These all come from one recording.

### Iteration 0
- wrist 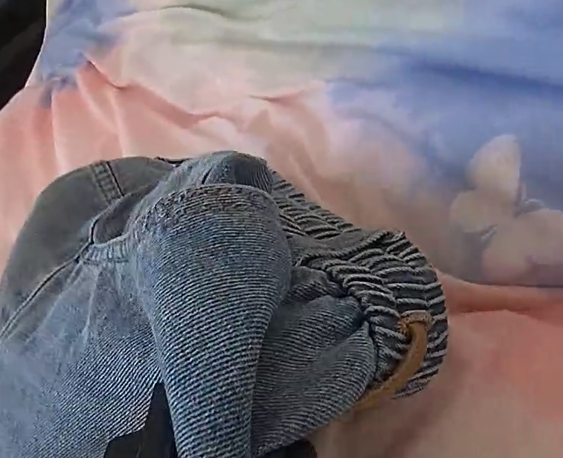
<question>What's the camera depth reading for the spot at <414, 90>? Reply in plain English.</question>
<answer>The estimated depth of the spot at <414, 90> from the camera is 0.268 metres.</answer>
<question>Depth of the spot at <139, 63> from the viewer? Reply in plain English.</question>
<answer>The distance between the lens and the spot at <139, 63> is 0.451 metres.</answer>
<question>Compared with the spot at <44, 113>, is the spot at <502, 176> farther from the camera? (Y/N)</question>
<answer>N</answer>
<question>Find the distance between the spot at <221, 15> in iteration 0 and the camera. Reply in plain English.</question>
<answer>The spot at <221, 15> in iteration 0 lies at roughly 0.384 metres from the camera.</answer>
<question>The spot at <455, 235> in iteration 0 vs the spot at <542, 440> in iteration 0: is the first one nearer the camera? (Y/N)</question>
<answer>N</answer>

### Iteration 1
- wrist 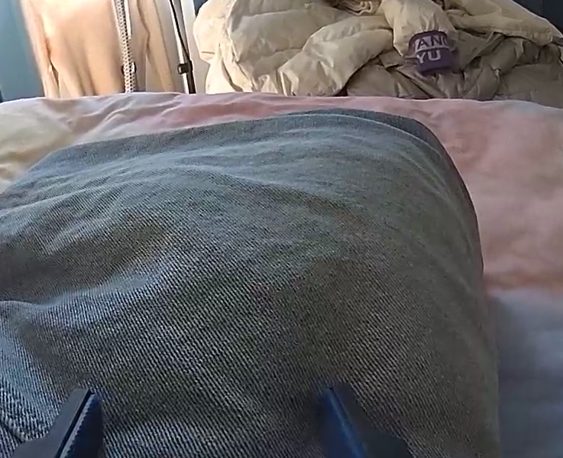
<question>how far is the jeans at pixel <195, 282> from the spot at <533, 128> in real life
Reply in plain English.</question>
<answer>The spot at <533, 128> and the jeans at pixel <195, 282> sit about 0.403 metres from each other.</answer>

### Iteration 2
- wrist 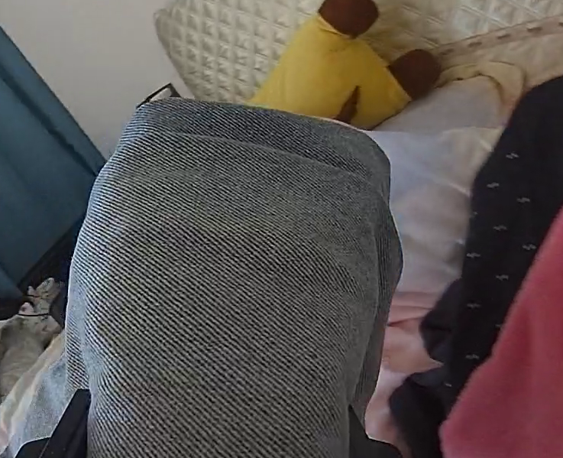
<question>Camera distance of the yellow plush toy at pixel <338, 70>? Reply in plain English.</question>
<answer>The depth at the yellow plush toy at pixel <338, 70> is 0.740 metres.</answer>
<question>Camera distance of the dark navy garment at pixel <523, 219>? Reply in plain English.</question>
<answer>Looking through the camera, the dark navy garment at pixel <523, 219> is about 0.319 metres away.</answer>
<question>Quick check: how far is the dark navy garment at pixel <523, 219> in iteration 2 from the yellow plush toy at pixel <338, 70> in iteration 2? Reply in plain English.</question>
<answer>The Euclidean distance from the dark navy garment at pixel <523, 219> in iteration 2 to the yellow plush toy at pixel <338, 70> in iteration 2 measures 0.496 metres.</answer>
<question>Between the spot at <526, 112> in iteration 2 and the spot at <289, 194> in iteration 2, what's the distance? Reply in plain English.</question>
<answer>The estimated distance from the spot at <289, 194> in iteration 2 to the spot at <526, 112> in iteration 2 is 0.315 metres.</answer>
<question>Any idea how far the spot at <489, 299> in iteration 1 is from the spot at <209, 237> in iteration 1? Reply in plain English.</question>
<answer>Taking depth into account, the spot at <489, 299> in iteration 1 and the spot at <209, 237> in iteration 1 are 0.178 metres apart.</answer>
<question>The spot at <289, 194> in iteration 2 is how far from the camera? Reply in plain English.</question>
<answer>Looking through the camera, the spot at <289, 194> in iteration 2 is about 0.118 metres away.</answer>
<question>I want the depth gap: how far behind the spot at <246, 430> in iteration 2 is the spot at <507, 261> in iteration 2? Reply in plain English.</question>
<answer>Compared with the spot at <246, 430> in iteration 2, the spot at <507, 261> in iteration 2 is farther from the lens by 0.234 metres.</answer>
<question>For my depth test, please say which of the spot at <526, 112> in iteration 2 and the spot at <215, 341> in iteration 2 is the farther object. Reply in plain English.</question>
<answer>Looking at the spot at <526, 112> in iteration 2 and the spot at <215, 341> in iteration 2, the one further back is the spot at <526, 112> in iteration 2.</answer>
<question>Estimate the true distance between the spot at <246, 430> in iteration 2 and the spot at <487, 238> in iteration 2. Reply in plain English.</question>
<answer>Taking depth into account, the spot at <246, 430> in iteration 2 and the spot at <487, 238> in iteration 2 are 0.301 metres apart.</answer>
